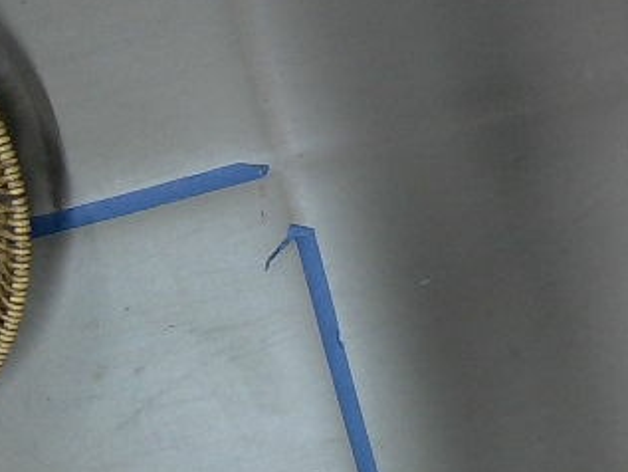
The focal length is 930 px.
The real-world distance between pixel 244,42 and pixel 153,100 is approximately 51 millimetres.
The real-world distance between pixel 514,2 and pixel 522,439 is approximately 215 millimetres.
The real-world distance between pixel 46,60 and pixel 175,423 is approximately 189 millimetres.
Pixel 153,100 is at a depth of 449 millimetres.
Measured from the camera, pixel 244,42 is 442 millimetres away.
